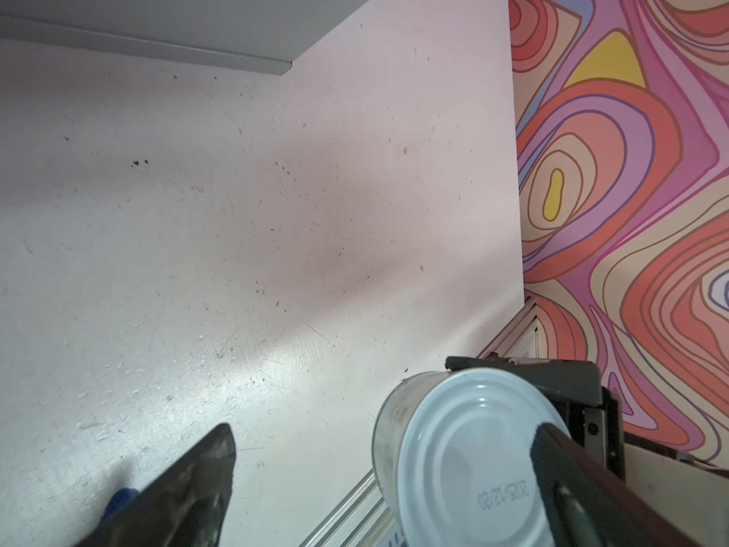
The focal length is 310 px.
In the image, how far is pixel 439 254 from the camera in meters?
0.42

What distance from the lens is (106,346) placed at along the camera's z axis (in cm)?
19.8

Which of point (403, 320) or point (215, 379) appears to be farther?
point (403, 320)

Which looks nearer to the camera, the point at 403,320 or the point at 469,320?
the point at 403,320

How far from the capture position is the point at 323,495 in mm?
318

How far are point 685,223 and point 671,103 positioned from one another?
0.17 meters

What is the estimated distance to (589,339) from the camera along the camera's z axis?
60.8 centimetres

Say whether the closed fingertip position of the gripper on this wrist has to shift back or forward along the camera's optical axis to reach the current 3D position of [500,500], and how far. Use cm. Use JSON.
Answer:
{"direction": "forward", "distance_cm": 2.0}

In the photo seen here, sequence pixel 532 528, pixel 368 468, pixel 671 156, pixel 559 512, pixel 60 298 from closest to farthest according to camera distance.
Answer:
pixel 559 512
pixel 532 528
pixel 60 298
pixel 368 468
pixel 671 156

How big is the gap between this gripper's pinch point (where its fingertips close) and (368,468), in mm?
309

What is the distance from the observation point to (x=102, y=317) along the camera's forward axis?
0.643 ft

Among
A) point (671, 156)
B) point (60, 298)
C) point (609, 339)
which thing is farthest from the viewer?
point (609, 339)

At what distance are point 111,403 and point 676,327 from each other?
0.76 m

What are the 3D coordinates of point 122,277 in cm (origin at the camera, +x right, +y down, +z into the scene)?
(-14.9, 0.2, 20.0)

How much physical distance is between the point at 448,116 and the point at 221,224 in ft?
1.06

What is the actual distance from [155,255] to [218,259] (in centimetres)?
3.8

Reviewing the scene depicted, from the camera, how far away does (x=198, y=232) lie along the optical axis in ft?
0.74

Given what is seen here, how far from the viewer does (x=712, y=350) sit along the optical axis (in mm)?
469

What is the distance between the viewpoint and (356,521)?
351mm

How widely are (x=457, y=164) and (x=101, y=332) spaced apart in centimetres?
41.2

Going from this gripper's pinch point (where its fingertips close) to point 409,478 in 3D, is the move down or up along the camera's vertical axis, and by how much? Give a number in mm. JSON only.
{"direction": "down", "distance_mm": 20}

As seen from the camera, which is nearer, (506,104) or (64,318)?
(64,318)

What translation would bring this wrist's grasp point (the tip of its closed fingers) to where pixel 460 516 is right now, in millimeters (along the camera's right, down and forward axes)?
(29, 33, 16)

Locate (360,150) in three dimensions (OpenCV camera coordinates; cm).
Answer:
(-0.3, -11.8, 31.1)

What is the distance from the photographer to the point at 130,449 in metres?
0.21

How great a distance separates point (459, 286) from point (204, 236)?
0.35 m

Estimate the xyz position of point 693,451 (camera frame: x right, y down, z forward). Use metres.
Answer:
(0.611, 0.310, 0.531)
